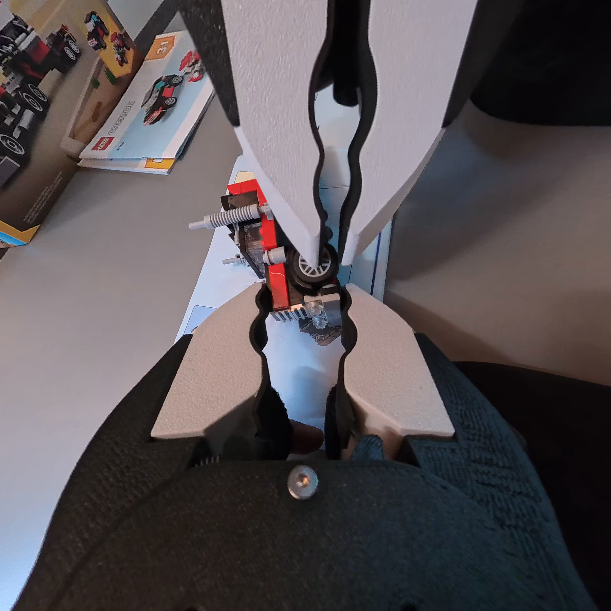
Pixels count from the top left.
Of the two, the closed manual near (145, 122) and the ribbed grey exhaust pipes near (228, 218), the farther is the closed manual.
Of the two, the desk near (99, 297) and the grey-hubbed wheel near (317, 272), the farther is the desk.
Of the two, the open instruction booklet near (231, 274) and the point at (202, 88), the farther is the point at (202, 88).
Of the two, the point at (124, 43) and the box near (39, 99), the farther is the point at (124, 43).
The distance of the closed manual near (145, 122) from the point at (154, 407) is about 31.9cm.
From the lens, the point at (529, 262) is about 13.5cm away.
